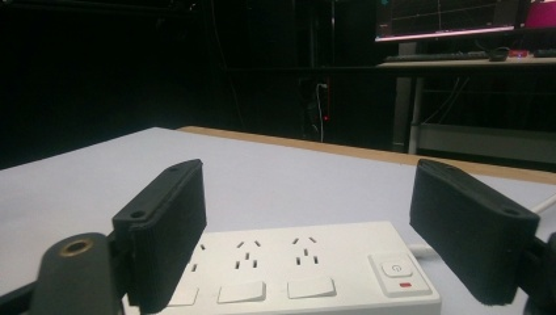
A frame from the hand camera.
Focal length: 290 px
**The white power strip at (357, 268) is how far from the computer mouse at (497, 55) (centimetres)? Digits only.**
128.3

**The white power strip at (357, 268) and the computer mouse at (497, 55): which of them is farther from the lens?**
computer mouse

